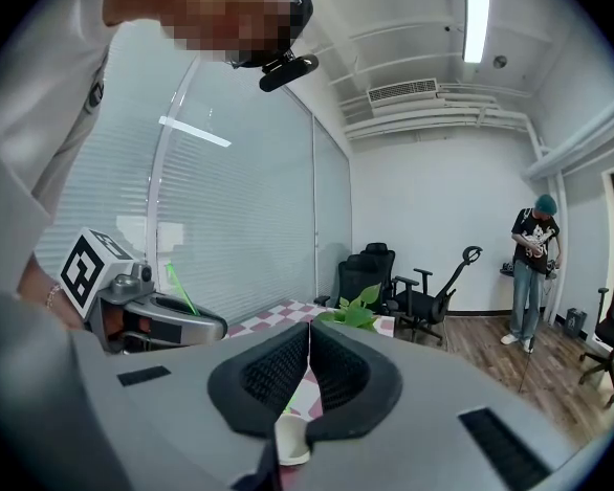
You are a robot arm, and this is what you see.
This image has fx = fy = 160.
Not the pixel distance, the real one: how far is the spot at (x=174, y=232) from the spot at (x=396, y=175)? [cm] No need to be exact. 259 cm
Not the pixel distance, the real one: how far is the spot at (x=273, y=279) from the spot at (x=180, y=161)? [cm] No need to be exact. 74 cm
Not the pixel distance, the real one: how far is the spot at (x=220, y=126) from the spot at (x=441, y=233)? [cm] No need to be exact. 255 cm
In terms of distance to the camera, which is greater: the spot at (x=441, y=233) or the spot at (x=273, y=279)? the spot at (x=441, y=233)
From the viewpoint of this shot, is the spot at (x=174, y=232) under 70 cm away? Yes or no? yes
